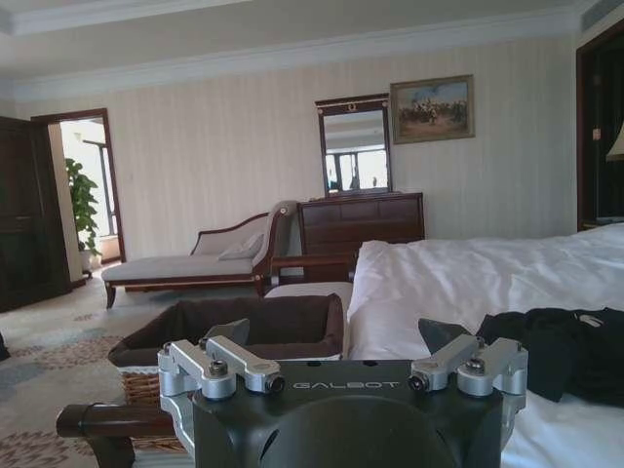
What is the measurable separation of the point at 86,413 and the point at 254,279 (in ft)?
9.11

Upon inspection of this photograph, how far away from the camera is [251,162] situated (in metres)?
4.03

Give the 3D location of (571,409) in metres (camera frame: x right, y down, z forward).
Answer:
(0.333, 0.220, 0.492)

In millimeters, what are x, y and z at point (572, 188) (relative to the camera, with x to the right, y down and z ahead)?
(2528, -494, 3723)

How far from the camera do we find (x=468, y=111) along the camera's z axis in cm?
374.8

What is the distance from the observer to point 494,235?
3837 mm

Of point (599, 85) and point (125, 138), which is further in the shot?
point (125, 138)

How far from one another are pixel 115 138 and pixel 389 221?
10.046ft

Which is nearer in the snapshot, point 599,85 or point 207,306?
point 207,306

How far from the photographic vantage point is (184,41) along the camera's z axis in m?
3.59

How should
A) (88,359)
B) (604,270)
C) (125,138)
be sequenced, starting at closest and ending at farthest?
(604,270) → (88,359) → (125,138)

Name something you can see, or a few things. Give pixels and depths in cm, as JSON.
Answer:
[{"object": "basket", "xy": [292, 325], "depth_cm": 92.7}, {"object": "T-shirt", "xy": [561, 351], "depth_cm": 51.8}]

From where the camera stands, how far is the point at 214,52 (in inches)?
153.59

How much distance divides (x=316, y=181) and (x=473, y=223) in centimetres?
164.2

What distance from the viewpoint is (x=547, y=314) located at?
23.98 inches

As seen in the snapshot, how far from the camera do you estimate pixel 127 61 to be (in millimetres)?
3939

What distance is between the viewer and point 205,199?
4117 mm

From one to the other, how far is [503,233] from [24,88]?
5349 mm
